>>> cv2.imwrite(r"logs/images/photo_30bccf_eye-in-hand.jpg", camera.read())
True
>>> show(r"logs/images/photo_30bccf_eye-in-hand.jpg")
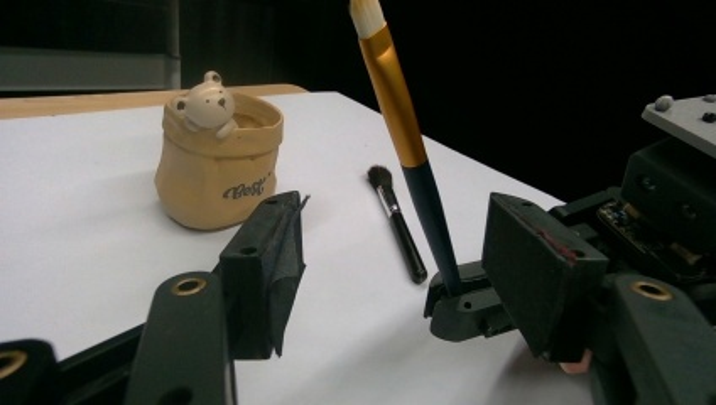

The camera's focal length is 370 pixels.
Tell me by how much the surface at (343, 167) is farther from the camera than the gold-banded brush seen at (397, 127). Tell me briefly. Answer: Around 305 millimeters deeper.
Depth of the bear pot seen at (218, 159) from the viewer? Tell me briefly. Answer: The bear pot seen at (218, 159) sits about 229 millimeters away.
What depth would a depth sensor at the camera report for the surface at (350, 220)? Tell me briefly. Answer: Maybe 312 millimeters.
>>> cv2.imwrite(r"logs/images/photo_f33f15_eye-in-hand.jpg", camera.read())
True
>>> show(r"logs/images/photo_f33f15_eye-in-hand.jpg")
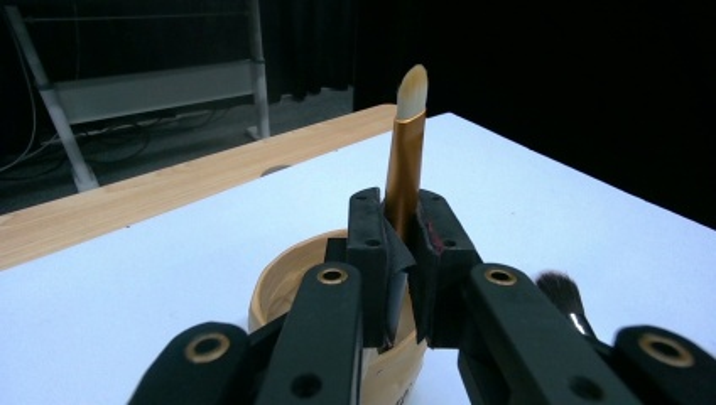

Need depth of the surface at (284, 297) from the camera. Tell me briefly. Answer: Close to 160 millimeters.
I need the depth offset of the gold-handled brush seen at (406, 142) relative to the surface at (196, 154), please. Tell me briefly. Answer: That's about -1580 millimeters.
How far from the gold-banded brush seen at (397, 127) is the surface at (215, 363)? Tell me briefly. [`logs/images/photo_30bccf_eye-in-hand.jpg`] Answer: Estimated: 61 millimeters.
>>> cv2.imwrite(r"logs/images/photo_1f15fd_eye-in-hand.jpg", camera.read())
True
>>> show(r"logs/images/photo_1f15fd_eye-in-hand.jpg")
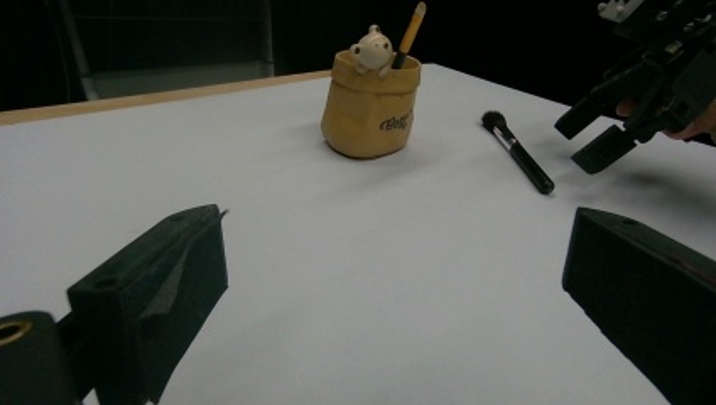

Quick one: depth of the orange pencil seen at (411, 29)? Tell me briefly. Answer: The orange pencil seen at (411, 29) sits about 256 millimeters away.
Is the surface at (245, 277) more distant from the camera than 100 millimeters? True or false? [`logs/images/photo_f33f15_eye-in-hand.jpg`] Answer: true
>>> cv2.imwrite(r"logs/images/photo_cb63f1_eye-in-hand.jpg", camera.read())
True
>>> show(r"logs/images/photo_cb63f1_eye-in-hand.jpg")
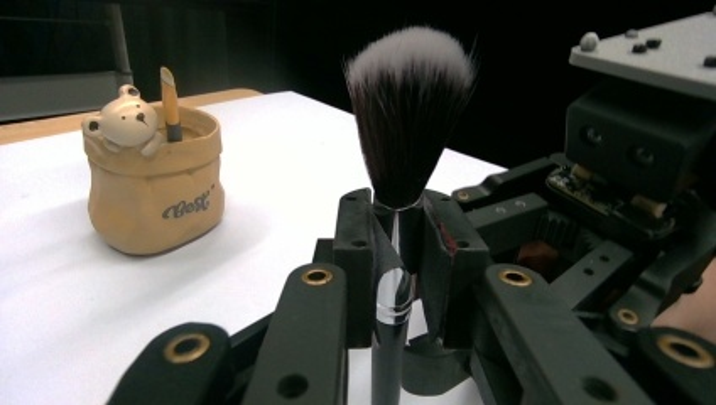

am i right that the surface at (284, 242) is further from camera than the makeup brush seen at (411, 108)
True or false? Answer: true
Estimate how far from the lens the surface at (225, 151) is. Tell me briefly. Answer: Close to 383 millimeters.
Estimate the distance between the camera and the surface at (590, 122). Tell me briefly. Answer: Looks like 135 millimeters.
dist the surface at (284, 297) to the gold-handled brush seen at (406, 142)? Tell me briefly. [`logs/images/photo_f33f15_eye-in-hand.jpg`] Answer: That's roughly 99 millimeters.
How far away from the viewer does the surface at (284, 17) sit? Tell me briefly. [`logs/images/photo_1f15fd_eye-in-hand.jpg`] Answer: About 1724 millimeters from the camera.
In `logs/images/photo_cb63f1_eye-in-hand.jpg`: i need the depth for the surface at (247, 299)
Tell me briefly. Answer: I'd say 223 millimeters.
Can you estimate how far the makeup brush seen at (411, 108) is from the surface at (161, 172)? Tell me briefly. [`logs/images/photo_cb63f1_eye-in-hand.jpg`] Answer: Somewhere around 185 millimeters.
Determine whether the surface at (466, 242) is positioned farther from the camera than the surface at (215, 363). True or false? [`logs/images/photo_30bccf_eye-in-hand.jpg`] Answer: true
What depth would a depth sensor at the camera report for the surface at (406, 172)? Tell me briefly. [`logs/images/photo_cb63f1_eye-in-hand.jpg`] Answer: Maybe 86 millimeters.
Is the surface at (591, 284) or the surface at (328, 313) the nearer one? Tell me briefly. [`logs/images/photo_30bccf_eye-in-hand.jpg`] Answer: The surface at (591, 284) is nearer.
